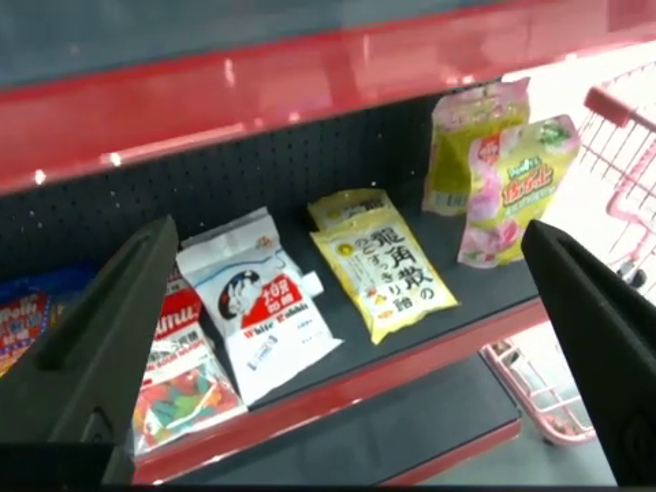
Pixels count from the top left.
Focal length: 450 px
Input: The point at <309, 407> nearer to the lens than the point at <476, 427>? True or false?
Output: true
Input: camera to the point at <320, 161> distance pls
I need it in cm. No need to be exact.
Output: The point at <320, 161> sits about 67 centimeters away.
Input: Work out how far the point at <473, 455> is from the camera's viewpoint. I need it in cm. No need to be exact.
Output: That's 89 centimeters.
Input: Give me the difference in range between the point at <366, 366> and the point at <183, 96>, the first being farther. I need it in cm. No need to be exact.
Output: That's about 34 centimeters.
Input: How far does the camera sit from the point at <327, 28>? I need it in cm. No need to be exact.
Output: It's roughly 22 centimeters from the lens.
